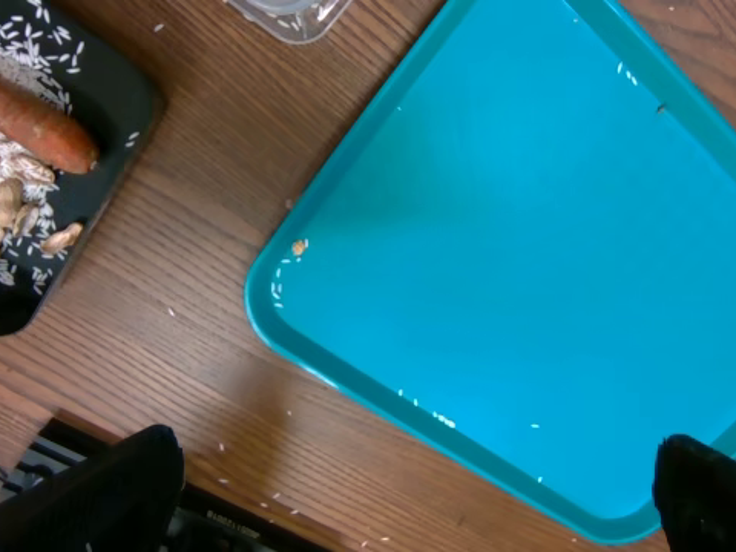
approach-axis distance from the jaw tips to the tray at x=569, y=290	252 mm
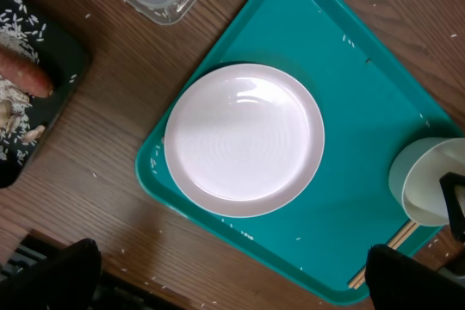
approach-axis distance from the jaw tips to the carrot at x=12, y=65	198 mm
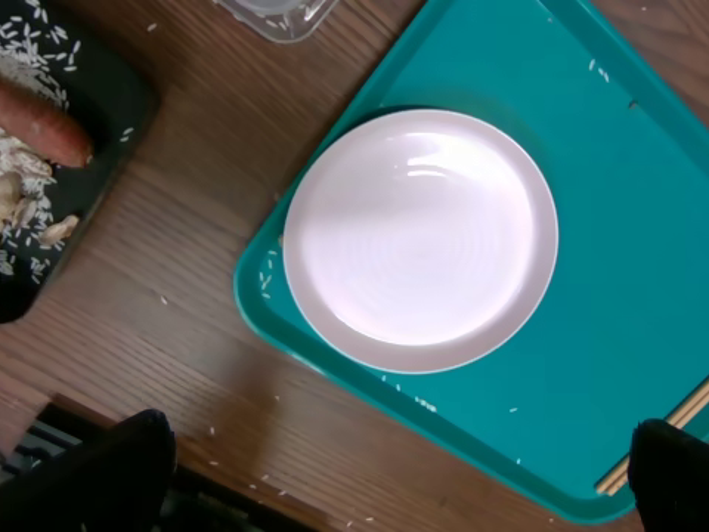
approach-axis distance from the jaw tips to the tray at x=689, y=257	268 mm
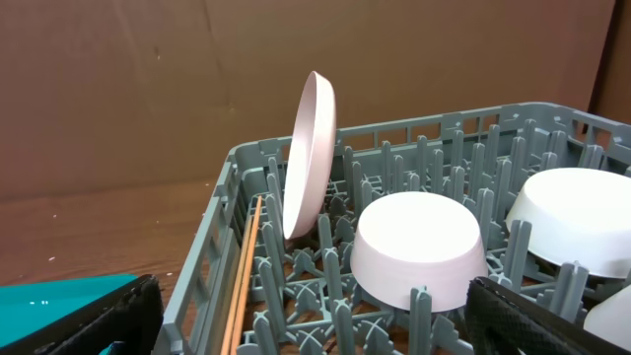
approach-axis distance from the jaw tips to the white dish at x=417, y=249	128 mm
